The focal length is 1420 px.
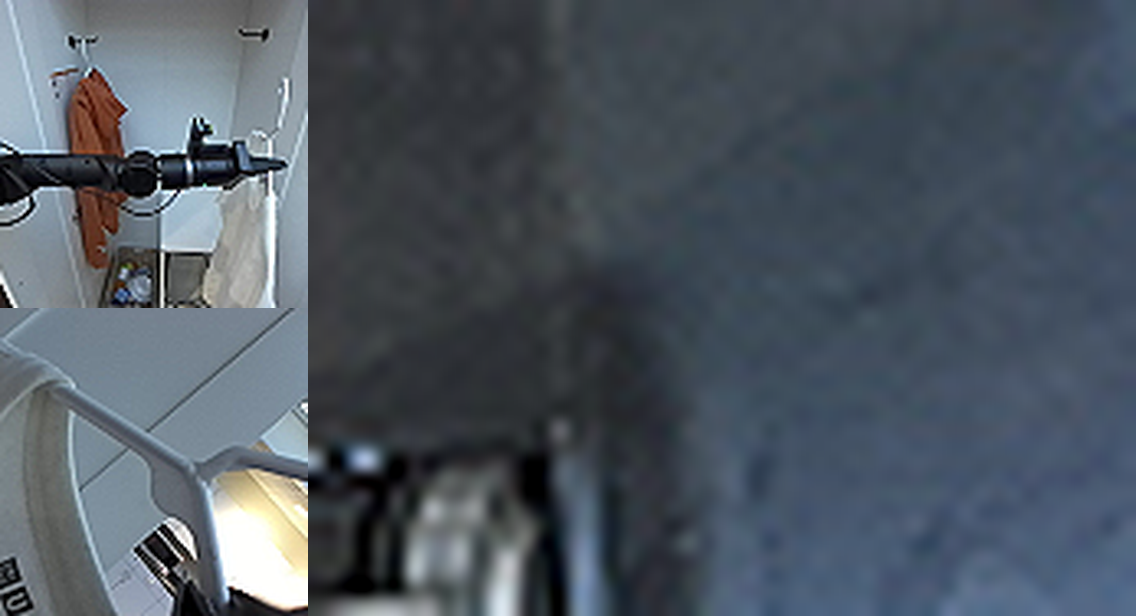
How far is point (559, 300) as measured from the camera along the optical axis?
422mm

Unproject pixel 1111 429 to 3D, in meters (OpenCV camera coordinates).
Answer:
(0.095, 0.032, 0.403)

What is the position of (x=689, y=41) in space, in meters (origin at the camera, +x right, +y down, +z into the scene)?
(-0.011, -0.079, 0.436)

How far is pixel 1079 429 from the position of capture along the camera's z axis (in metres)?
0.404

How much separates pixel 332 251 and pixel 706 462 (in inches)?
5.80

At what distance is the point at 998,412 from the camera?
406 mm

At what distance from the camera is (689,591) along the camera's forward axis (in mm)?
399

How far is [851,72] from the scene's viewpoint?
43.0 cm

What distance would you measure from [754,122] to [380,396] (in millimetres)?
142

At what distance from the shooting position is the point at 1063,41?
0.426m

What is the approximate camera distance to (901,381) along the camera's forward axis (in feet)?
1.342

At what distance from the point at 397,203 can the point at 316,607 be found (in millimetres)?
227

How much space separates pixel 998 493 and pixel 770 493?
2.23 inches

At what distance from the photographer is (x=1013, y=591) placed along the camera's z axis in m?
0.395

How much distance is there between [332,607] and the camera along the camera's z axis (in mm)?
263

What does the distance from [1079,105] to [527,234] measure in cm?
15.9

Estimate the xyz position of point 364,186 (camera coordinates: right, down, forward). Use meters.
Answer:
(-0.118, -0.042, 0.467)
